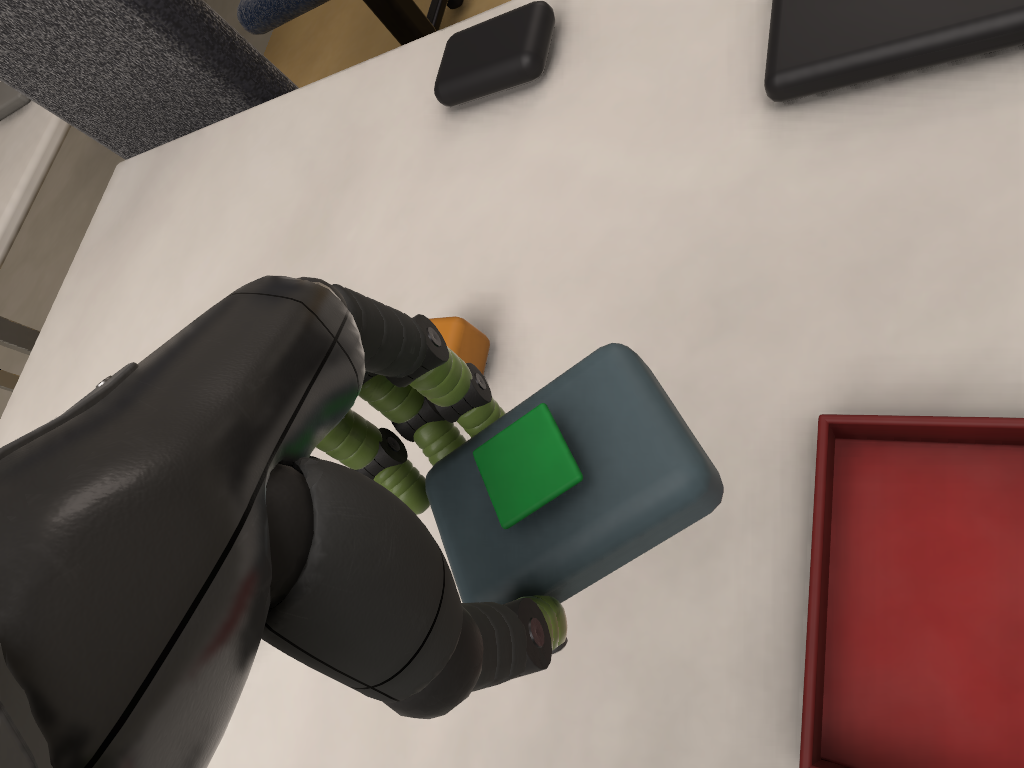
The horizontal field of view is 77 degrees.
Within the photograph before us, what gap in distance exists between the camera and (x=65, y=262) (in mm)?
3279

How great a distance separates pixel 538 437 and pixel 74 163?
4689 mm

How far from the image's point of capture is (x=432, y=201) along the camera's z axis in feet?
1.934

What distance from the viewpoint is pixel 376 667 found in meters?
0.105

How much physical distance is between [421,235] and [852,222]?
35.1cm

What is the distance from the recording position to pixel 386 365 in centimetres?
16.4

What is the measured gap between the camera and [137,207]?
0.975 meters

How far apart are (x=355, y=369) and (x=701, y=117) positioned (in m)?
0.416

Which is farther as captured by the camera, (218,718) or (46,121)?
(46,121)

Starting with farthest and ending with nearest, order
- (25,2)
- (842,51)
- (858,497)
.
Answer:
(25,2)
(842,51)
(858,497)

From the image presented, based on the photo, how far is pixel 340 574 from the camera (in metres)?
0.095

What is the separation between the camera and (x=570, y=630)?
372mm

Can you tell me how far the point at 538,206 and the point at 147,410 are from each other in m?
0.456

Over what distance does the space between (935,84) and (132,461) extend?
45.7 centimetres

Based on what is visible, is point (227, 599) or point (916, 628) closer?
point (227, 599)

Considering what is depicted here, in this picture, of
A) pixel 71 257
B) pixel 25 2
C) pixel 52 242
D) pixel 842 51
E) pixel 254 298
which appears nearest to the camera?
pixel 254 298

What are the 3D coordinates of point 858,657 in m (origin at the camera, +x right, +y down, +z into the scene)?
(0.158, 0.125, 0.291)

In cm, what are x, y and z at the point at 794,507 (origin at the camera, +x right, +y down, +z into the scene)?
(14.7, 6.4, 33.2)

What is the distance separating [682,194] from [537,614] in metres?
0.359

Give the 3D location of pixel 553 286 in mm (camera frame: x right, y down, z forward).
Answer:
(31, -72, 474)

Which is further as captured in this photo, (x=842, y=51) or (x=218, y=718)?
(x=842, y=51)

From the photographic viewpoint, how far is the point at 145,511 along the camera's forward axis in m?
0.074

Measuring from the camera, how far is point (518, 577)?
6.79 inches
